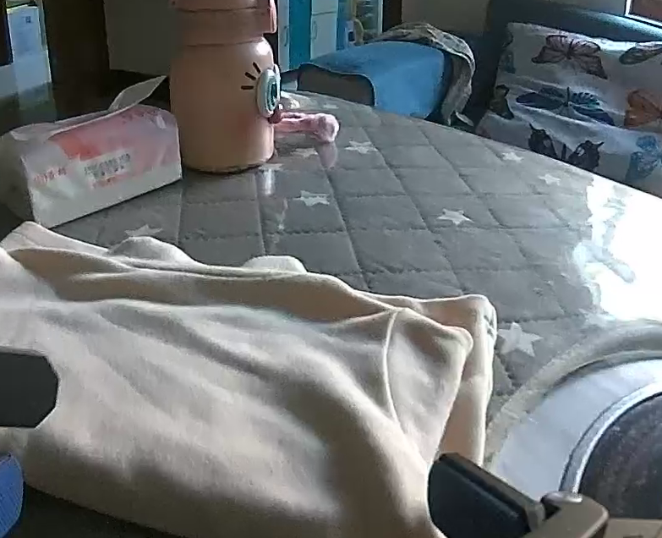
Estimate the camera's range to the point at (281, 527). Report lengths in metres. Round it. 0.19m
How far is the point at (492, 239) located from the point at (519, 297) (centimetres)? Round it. 7cm
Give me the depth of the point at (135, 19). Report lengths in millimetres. 2782mm
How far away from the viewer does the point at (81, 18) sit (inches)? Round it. 114in
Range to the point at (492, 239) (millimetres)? 415mm
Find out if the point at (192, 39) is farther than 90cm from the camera No
